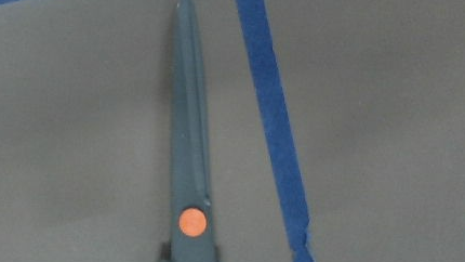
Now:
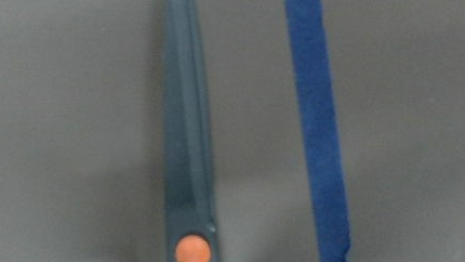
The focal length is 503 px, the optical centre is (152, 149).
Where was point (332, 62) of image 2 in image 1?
[283, 78]
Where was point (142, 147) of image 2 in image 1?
[140, 152]
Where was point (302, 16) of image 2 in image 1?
[257, 45]
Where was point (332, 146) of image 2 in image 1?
[288, 143]
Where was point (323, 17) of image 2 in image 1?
[273, 45]
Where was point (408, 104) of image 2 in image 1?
[342, 107]
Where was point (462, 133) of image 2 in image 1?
[385, 127]
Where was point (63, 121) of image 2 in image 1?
[76, 135]
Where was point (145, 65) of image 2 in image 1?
[140, 87]
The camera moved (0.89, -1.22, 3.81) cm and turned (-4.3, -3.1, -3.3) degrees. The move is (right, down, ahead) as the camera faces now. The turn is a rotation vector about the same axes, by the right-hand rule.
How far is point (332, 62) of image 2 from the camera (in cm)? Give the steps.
Same point in image 1: (283, 78)
Lens distortion: small
Corrected for the turn = (283, 78) rotated by (4.3, 3.1, 3.3) degrees = (320, 46)
Parallax in y = 46 - 62 = -16 px
Pixels from centre = 46 - 149 = -103 px
Depth = (focal length * move down - pixels from centre * move ahead) / parallax = (503 * (-1.22) - (-103) * 3.81) / (-16) = (-613.66 - (-392.43)) / (-16) = -221.23 / (-16) = 13.8 cm
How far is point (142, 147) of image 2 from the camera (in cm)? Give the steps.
Same point in image 1: (140, 152)
Lens distortion: small
Corrected for the turn = (140, 152) rotated by (4.3, 3.1, 3.3) degrees = (168, 114)
Parallax in y = 114 - 147 = -33 px
Pixels from centre = 114 - 149 = -35 px
Depth = (focal length * move down - pixels from centre * move ahead) / parallax = (503 * (-1.22) - (-35) * 3.81) / (-33) = (-613.66 - (-133.35)) / (-33) = -480.31 / (-33) = 14.6 cm
